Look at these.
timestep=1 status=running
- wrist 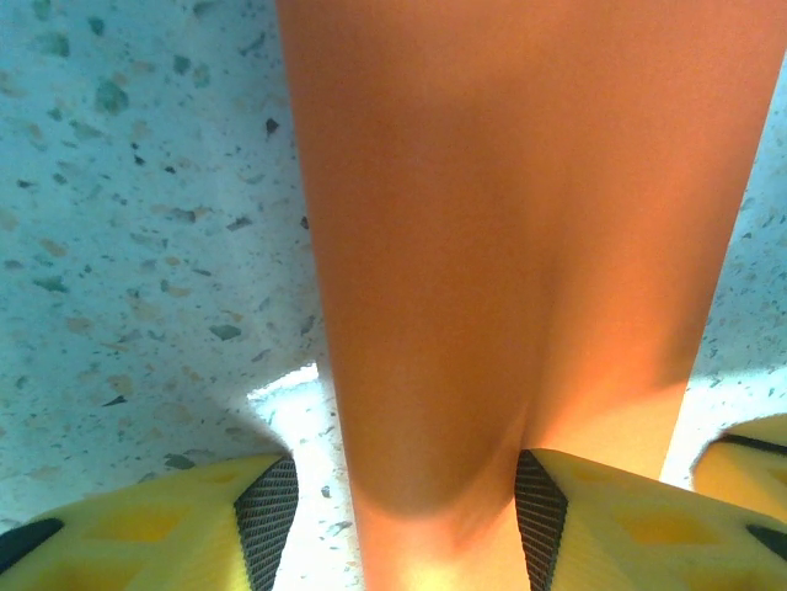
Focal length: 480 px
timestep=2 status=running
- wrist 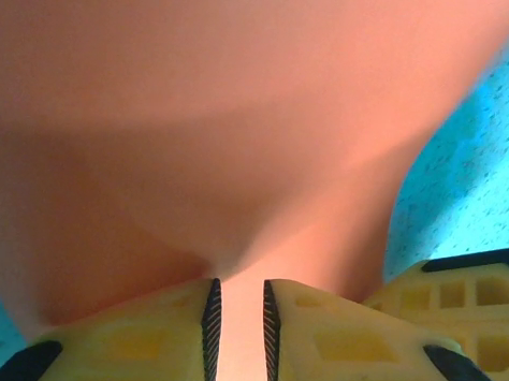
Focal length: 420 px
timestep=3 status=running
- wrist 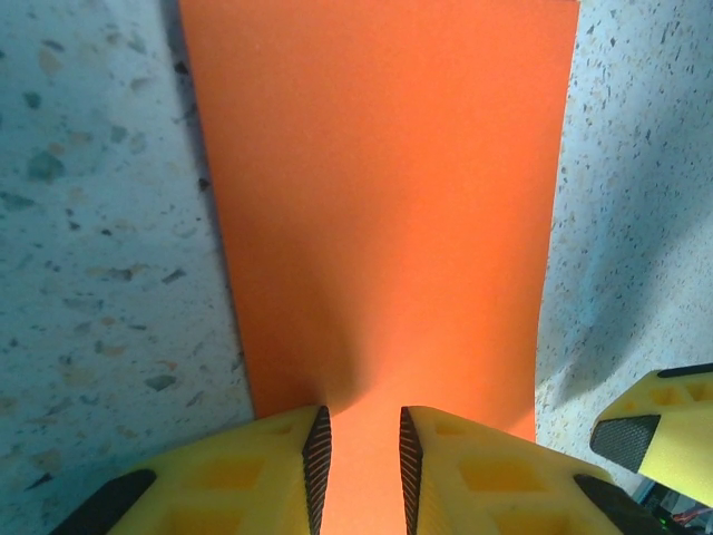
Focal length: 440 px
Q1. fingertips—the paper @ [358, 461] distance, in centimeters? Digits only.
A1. 1.9

